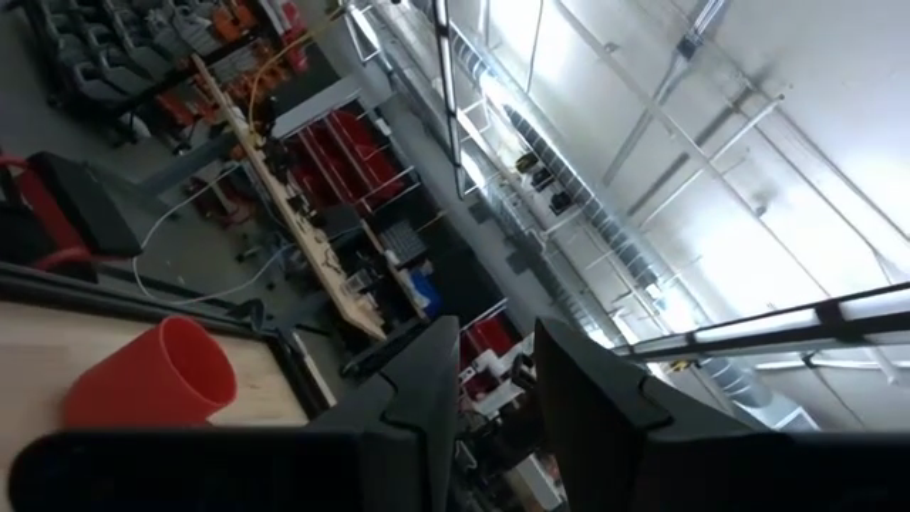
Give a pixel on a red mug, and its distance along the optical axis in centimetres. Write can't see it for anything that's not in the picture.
(150, 377), 33 centimeters

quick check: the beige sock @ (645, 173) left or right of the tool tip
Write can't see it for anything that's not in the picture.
can't see it

